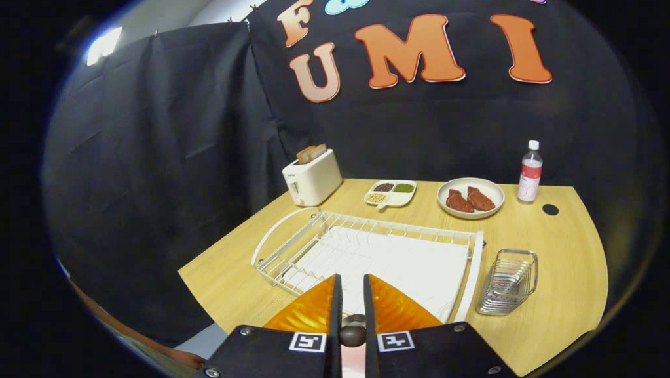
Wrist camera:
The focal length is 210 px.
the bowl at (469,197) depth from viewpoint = 20.5 inches
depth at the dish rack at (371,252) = 17.9 inches
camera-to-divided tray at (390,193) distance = 26.5 inches
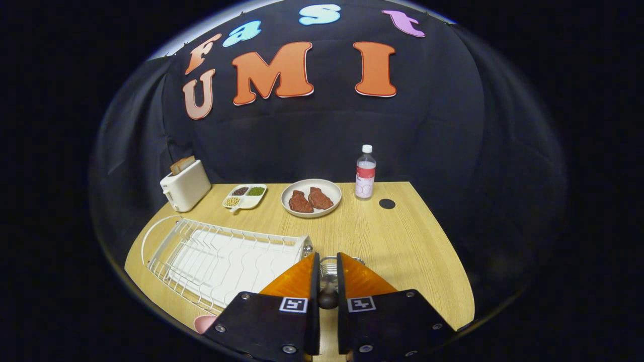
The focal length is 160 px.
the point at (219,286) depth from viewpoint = 9.0 inches
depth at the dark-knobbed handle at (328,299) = 3.2 inches
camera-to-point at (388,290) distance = 3.0 inches
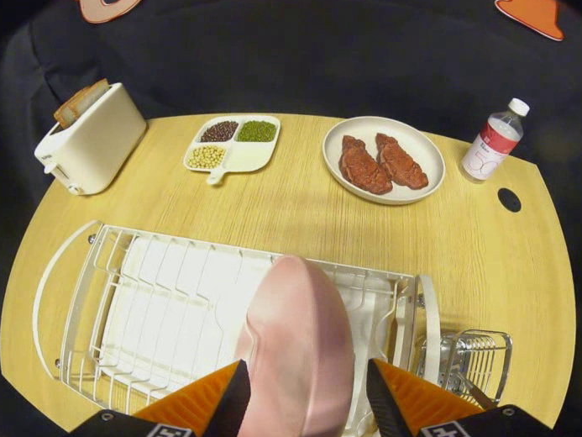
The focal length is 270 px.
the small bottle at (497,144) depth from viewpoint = 12.1 inches
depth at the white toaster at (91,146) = 14.4 inches
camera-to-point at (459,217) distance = 14.1 inches
